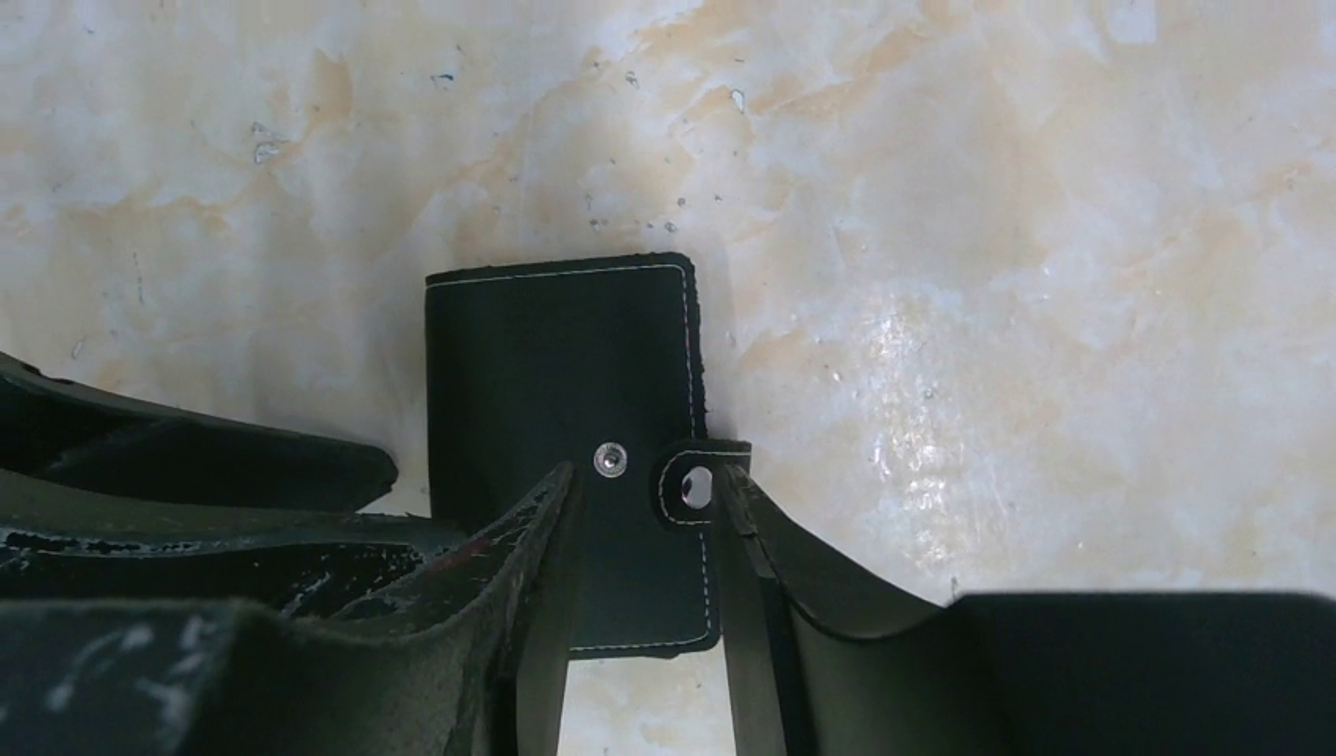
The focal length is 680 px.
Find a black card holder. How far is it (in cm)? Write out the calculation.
Pixel: (563, 339)
Opposite edges: (431, 468), (662, 455)
Span in the image = √((662 - 431)² + (468 - 455)²) = 231 px
True span ≈ 6.4 cm
Depth = focal length × true span / span in the image = 680 × 6.4 / 231 = 18.8 cm
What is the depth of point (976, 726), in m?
0.036
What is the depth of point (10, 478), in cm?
10.2
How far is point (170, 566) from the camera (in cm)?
11.5
